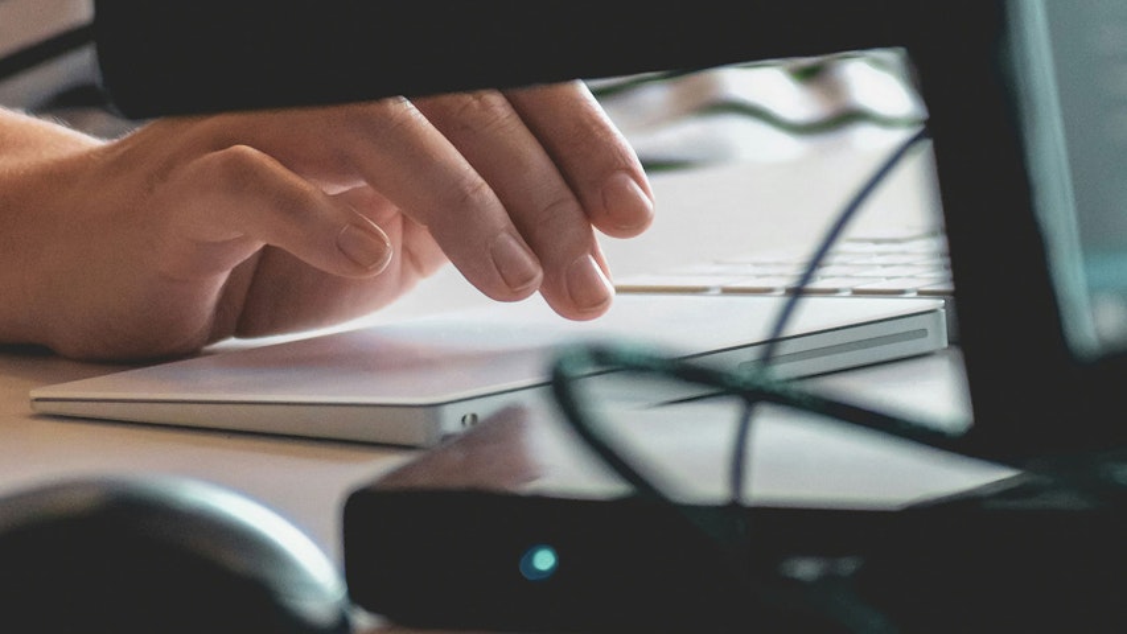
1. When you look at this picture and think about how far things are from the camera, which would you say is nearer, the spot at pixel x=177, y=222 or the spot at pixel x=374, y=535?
The spot at pixel x=374, y=535 is closer to the camera.
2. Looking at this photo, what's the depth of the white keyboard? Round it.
I'd estimate 0.50 m.
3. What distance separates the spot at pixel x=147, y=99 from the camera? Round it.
0.35 m.
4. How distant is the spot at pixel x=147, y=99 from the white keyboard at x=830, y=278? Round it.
Approximately 0.21 m.
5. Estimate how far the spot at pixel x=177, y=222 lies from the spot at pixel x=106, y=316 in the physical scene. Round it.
It comes to 0.05 m.
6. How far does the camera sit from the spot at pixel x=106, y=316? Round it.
Estimated at 0.54 m.
